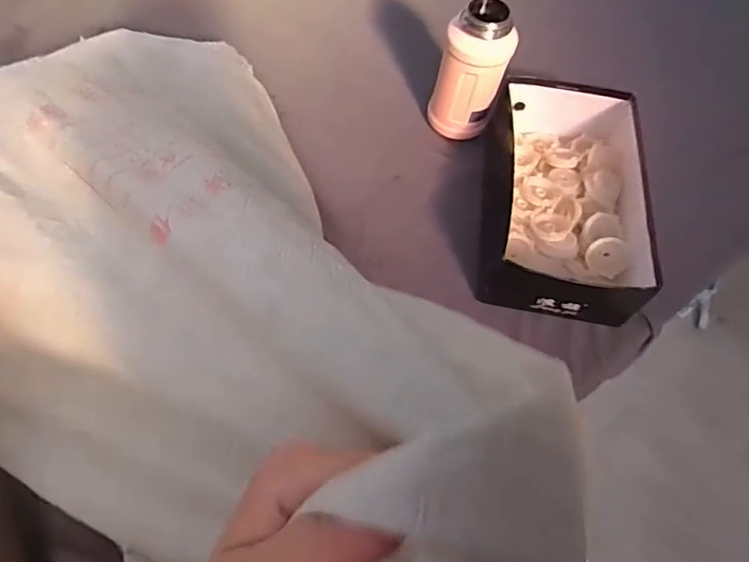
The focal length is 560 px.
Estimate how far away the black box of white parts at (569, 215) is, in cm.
69.4
